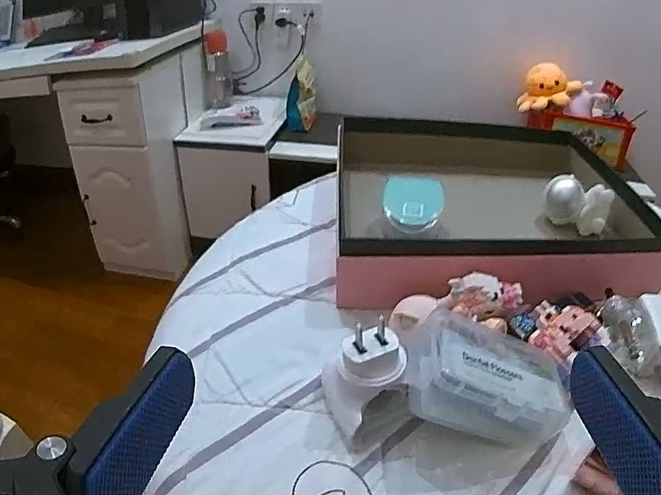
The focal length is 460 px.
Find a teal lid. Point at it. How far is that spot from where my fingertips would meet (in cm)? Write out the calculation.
Where the fingertips would meet: pixel (377, 337), depth ≈ 13.1 cm
Teal lid: pixel (411, 201), depth ≈ 37.7 cm
Forward = object depth - fingertip depth = 37.7 - 13.1 = 24.6 cm
Right of the fingertips ≈ 2.8 cm
Down from the fingertips ≈ -4.9 cm
Total distance = √(forward² + right² + down²) = √(24.6² + 2.8² + (-4.9)²) = 25.2 cm
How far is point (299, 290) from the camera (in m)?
0.331
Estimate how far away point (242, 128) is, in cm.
130.4
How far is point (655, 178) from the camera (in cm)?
157.1
